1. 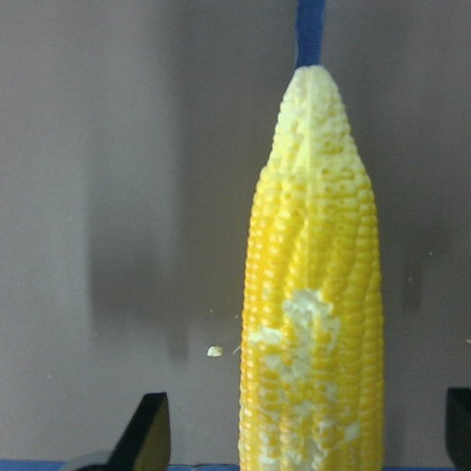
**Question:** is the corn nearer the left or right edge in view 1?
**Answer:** right

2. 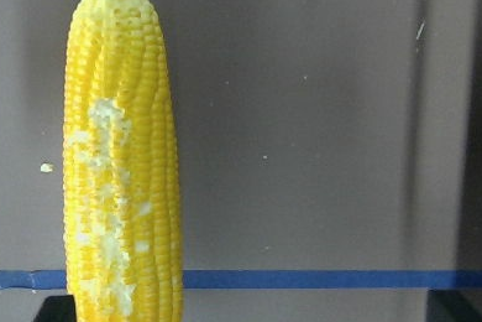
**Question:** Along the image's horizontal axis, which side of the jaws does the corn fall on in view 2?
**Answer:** left

